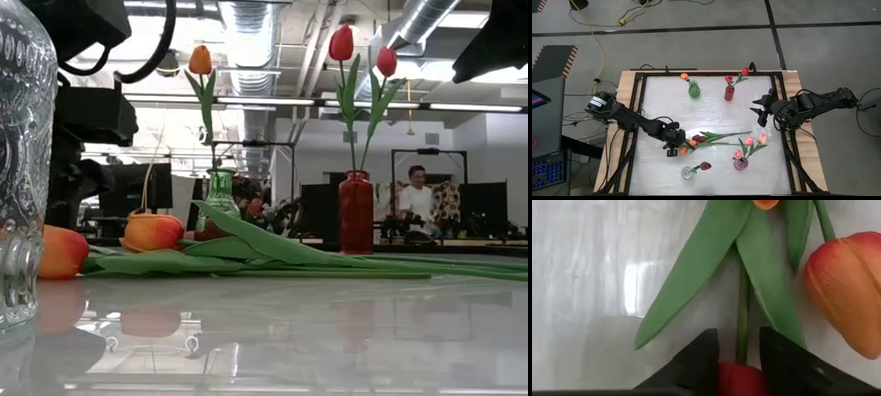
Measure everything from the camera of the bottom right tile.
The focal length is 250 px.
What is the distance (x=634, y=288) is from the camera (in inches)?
4.28

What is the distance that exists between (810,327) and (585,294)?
99mm

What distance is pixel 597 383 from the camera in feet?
0.360

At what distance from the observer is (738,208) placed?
0.318 ft

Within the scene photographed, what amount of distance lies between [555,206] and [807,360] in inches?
4.49

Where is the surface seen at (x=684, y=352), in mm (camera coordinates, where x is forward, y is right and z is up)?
(80, -7, -17)

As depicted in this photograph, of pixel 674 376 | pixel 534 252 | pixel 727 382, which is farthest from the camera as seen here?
pixel 534 252

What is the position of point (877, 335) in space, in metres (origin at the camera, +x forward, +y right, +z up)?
(0.087, 0.061, -0.014)

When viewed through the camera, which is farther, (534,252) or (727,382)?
(534,252)

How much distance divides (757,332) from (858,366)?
2.00 inches

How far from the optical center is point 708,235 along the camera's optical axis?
9.8 centimetres

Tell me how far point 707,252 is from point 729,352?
0.044m

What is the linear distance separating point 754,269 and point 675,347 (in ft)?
0.155

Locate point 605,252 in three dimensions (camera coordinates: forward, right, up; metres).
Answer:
(0.108, -0.043, 0.019)

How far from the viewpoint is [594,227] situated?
107mm

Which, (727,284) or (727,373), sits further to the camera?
(727,284)

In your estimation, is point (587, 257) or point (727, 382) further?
point (587, 257)

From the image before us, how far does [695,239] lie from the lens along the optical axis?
0.322ft

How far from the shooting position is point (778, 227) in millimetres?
109

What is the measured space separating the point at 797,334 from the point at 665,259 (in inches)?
2.48

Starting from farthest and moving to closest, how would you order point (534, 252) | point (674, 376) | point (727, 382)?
point (534, 252) → point (727, 382) → point (674, 376)

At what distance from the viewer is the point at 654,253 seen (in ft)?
0.356

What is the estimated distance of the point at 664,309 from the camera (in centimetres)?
9.6
